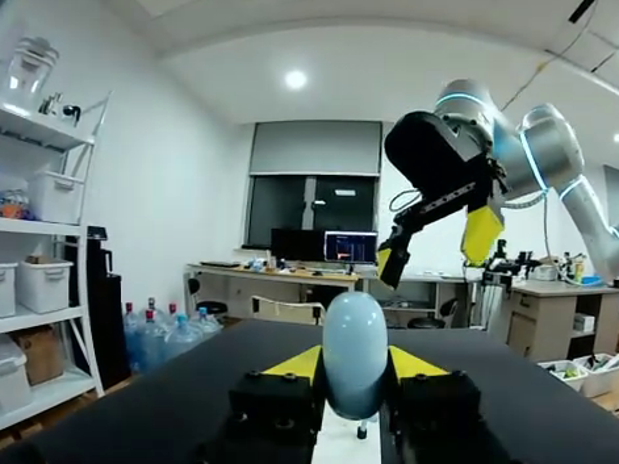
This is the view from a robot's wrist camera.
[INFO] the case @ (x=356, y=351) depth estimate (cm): 9
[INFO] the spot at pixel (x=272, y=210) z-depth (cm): 331
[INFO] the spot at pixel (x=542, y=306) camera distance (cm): 123
